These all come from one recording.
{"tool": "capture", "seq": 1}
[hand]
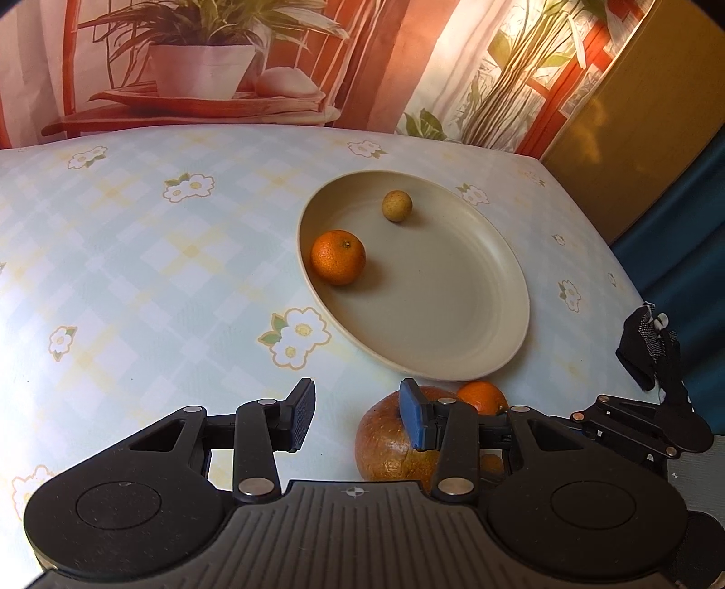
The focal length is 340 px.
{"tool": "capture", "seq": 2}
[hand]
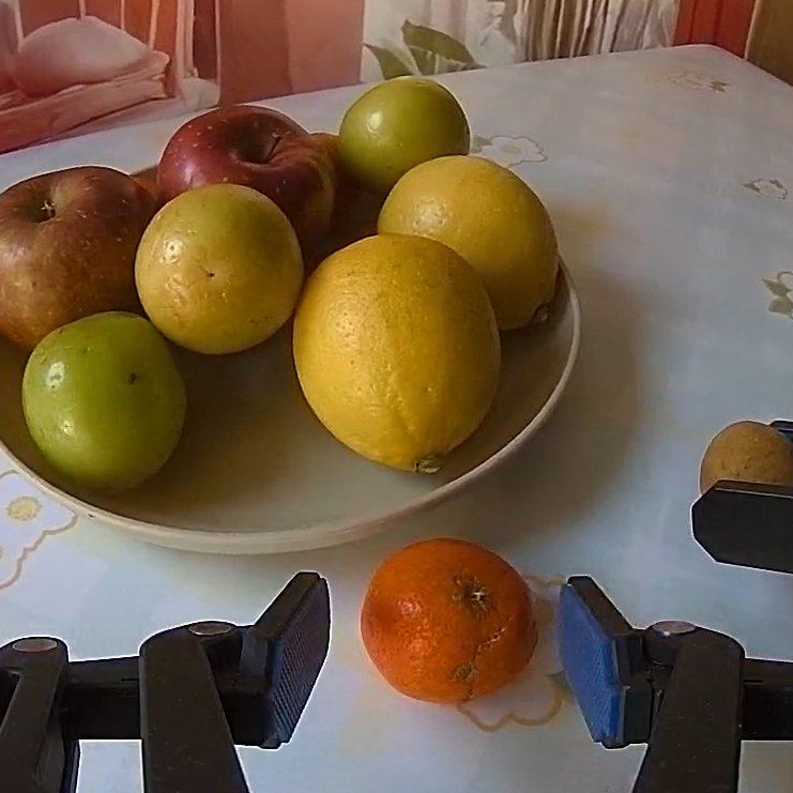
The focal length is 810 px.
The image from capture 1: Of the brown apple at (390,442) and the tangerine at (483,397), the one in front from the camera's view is the brown apple.
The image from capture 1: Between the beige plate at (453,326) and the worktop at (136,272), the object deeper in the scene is the beige plate.
